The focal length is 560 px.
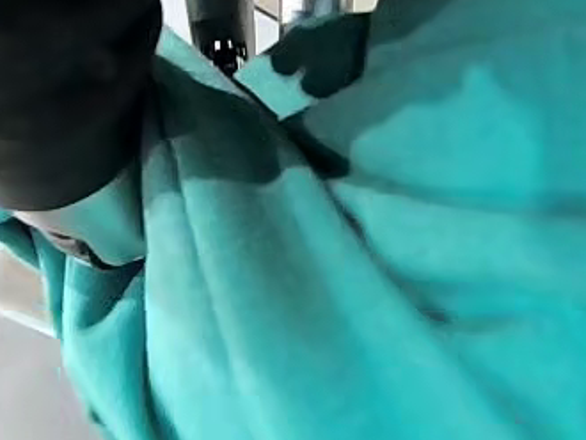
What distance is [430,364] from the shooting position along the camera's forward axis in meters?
0.077

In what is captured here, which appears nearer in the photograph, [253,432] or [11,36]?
[11,36]

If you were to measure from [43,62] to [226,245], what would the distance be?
34 millimetres

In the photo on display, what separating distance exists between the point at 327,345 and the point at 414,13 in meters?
0.063

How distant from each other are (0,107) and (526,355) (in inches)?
2.94

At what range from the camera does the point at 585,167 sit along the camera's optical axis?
0.090m

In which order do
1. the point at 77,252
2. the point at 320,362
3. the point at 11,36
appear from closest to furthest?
the point at 11,36 < the point at 320,362 < the point at 77,252

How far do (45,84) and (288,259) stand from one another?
0.040 m

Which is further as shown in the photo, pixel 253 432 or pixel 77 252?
pixel 77 252

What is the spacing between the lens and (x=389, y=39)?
0.102 meters

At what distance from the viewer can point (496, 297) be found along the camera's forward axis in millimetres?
84

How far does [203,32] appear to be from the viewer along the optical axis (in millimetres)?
128

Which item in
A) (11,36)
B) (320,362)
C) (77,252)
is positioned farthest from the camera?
(77,252)

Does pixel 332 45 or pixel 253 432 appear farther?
pixel 332 45

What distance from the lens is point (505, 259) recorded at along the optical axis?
0.084 metres

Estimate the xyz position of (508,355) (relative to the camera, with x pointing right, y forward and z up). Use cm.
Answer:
(2.9, 8.0, -1.8)

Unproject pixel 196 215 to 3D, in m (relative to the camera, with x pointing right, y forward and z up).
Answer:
(-0.014, 0.081, 0.001)

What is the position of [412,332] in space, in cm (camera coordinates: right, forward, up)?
(1.6, 8.0, -1.5)

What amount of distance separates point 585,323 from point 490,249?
16 mm

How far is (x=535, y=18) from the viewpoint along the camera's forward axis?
97mm

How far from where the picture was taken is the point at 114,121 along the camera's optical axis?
78 mm

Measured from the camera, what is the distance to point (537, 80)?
93 mm
